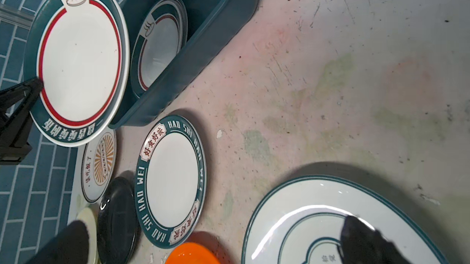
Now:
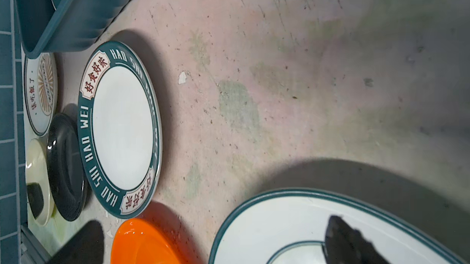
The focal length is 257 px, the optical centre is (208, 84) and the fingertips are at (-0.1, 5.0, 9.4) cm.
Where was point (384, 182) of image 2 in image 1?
[339, 168]
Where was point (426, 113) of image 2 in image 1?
[350, 127]
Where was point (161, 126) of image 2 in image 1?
[206, 167]
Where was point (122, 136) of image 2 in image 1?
[170, 184]
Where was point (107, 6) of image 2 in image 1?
[170, 93]
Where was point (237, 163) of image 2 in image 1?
[258, 182]
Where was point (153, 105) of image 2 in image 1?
[200, 152]
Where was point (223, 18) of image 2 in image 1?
[245, 94]
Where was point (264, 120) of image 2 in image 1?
[272, 149]
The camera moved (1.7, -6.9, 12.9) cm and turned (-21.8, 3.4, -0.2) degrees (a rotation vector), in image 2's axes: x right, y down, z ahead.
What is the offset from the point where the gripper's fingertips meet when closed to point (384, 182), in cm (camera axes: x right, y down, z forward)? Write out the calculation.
Same point in image 1: (339, 168)
Lens distortion: small
With the camera's turn undone = (339, 168) rotated by (21.8, -3.4, 0.2) degrees = (315, 67)
Shift in y = 67 − 182 = -115 px
Pixels from centre = 67 − 84 = -17 px
Depth = (focal length × move down − pixels from centre × move ahead) ÷ shift = (257 × (-6.9) − (-17) × 12.9) ÷ (-115) = (-1773.3 − (-219.3)) ÷ (-115) = -1554 ÷ (-115) = 13.5 cm
Right of the camera ≈ 9.2 cm
Down from the camera ≈ 4.8 cm
From the fingertips = (right, down, depth) − fingertips = (9.2, 4.8, 13.5) − (-0.1, 5.0, 9.4) = (9.3, -0.2, 4.1) cm
If I closed now, would that point be between the fingertips? no
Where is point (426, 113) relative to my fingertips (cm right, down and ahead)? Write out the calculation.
Same point in image 1: (350, 127)
Lens distortion: small
With the camera's turn undone = (350, 127) rotated by (21.8, -3.4, 0.2) degrees = (332, 29)
Shift in x = 332 − 426 = -94 px
Pixels from centre = 332 − 208 = 124 px
Depth = (focal length × move right − pixels from centre × move ahead) ÷ shift = (257 × 1.7 − 124 × 12.9) ÷ (-94) = (436.9 − 1599.6) ÷ (-94) = -1162.7 ÷ (-94) = 12.4 cm
Right of the camera = (x − centre x) × depth ÷ focal length = (426 − 208) × 12.4 ÷ 257 = 10.5 cm
Down from the camera = (y − centre y) × depth ÷ focal length = (113 − 84) × 12.4 ÷ 257 = 1.4 cm
From the fingertips = (right, down, depth) − fingertips = (10.5, 1.4, 12.4) − (-0.1, 5.0, 9.4) = (10.6, -3.6, 3.0) cm
If I closed now, would that point be between the fingertips? no
